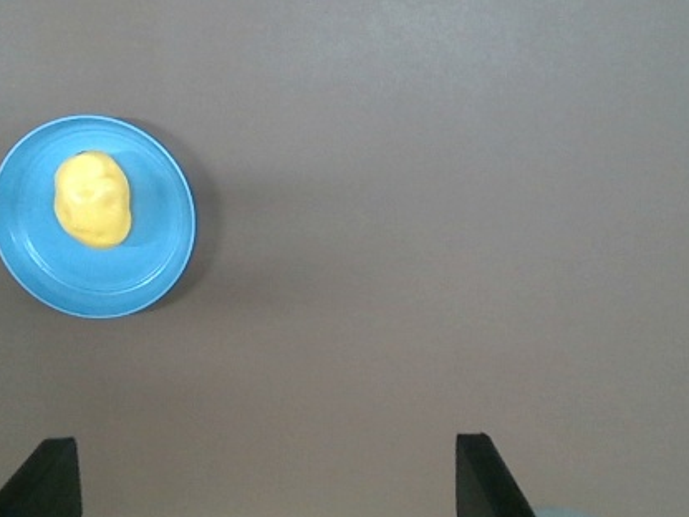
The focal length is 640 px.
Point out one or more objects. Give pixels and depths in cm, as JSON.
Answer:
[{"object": "potato", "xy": [93, 199], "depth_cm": 56.0}]

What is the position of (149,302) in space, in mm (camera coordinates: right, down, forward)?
(-188, 42, 613)

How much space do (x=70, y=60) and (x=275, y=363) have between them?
0.356m

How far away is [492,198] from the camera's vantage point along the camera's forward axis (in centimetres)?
62.4

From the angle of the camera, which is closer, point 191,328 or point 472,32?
point 472,32

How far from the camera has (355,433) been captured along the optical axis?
679 millimetres

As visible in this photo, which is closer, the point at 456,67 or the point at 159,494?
the point at 456,67

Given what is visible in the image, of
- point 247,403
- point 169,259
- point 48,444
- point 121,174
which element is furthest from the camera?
point 247,403

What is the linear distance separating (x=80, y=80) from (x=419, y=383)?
0.447 meters

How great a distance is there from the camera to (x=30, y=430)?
66.7 centimetres

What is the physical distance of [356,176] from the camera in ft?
2.016

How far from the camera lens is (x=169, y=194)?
0.602 m

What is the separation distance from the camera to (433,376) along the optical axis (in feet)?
2.188

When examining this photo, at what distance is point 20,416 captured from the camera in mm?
663

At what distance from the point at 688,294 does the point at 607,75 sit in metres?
0.233

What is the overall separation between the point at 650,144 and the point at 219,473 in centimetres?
54.3

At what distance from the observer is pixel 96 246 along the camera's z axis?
59.0 cm

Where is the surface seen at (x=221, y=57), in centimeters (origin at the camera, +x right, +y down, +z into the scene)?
(-11.5, -18.8, 58.2)
